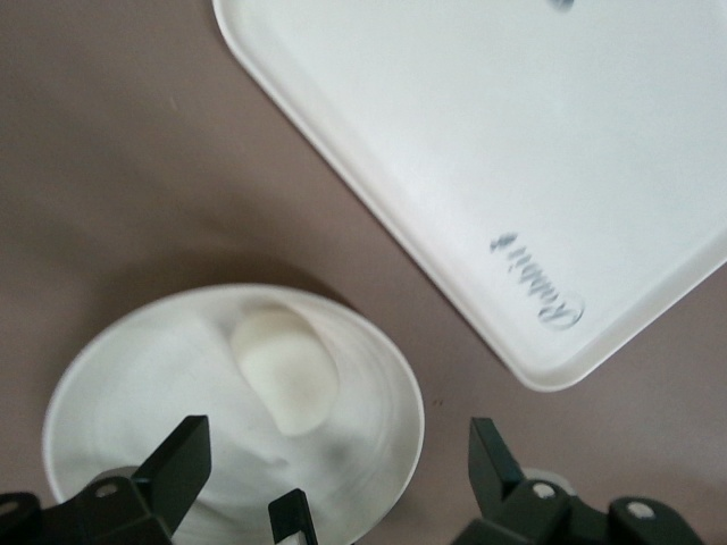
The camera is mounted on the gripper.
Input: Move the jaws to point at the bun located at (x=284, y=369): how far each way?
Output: left: 3.4 cm / up: 0.7 cm
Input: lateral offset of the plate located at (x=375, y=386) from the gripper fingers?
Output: right: 1.5 cm
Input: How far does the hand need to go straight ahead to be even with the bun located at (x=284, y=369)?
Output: 7.2 cm
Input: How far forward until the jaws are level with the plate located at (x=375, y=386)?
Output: 9.7 cm
